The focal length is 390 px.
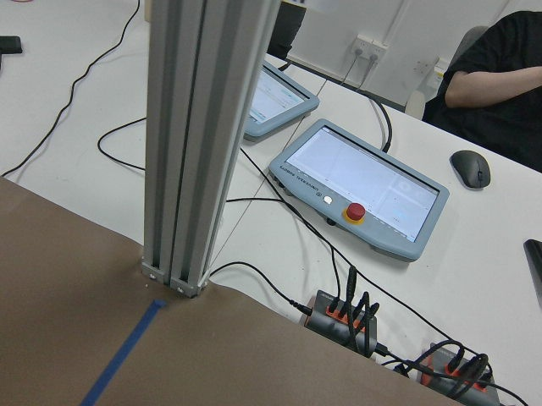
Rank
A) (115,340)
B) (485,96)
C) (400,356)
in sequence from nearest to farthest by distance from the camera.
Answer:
(115,340) < (400,356) < (485,96)

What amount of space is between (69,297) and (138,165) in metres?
0.298

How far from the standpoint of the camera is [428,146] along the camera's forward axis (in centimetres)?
82.0

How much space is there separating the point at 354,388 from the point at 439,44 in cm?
204.7

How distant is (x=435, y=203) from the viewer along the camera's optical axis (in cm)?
67.1

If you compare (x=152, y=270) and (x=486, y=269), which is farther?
(x=486, y=269)

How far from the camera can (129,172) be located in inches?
24.50

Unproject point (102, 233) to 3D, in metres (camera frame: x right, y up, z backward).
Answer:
(-0.185, -0.035, -0.427)

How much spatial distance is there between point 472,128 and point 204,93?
1.080 meters

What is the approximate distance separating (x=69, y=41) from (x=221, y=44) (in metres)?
0.728

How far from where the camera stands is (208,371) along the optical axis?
366 millimetres

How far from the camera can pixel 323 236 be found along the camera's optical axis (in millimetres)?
624

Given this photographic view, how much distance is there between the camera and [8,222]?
415 mm

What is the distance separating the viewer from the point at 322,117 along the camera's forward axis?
79.4 centimetres

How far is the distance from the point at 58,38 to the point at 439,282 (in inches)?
33.59

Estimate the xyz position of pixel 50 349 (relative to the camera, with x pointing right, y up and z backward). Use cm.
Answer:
(-19.8, -13.3, -34.9)

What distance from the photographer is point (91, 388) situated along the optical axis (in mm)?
338

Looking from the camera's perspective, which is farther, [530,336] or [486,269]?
[486,269]

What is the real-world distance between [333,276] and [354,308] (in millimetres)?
92

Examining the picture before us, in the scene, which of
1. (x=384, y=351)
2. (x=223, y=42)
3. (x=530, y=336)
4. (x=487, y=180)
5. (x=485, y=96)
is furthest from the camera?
(x=485, y=96)

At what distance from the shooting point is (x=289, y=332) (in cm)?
40.4

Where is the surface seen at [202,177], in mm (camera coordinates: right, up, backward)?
(-52, 18, -297)
